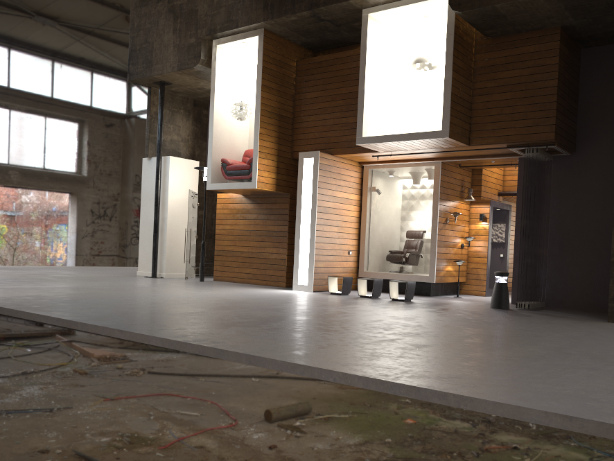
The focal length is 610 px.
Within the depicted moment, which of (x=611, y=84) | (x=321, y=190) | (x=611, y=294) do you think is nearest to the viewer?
(x=611, y=294)

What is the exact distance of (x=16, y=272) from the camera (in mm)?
15540

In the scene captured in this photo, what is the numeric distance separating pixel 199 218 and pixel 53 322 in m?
11.0

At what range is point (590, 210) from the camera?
11725 mm

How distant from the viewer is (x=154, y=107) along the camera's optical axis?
16.8 metres

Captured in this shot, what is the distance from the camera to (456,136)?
11.4 m

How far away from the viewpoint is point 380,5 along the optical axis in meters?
12.2

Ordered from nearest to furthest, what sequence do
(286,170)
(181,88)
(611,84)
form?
(611,84) → (286,170) → (181,88)

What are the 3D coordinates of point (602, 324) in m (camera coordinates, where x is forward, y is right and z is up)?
(9.17, 4.49, -1.43)

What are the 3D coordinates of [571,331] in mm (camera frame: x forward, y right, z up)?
(8159, 3569, -1356)

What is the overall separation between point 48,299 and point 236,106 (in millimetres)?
6724

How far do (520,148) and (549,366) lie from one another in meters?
6.95

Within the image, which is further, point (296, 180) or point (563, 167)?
point (296, 180)

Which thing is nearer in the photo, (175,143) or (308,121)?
(308,121)

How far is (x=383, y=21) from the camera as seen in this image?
12.7 meters

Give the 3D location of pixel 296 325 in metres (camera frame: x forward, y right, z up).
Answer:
(7.44, -0.12, -1.16)

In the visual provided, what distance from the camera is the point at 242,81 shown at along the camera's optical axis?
15.3 meters

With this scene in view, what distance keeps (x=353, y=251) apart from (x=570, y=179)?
5051 millimetres

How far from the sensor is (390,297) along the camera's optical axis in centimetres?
1208

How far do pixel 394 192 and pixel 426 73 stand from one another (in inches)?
133

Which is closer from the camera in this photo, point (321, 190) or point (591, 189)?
point (591, 189)

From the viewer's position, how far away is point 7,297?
9332 millimetres

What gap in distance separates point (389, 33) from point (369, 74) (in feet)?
4.05
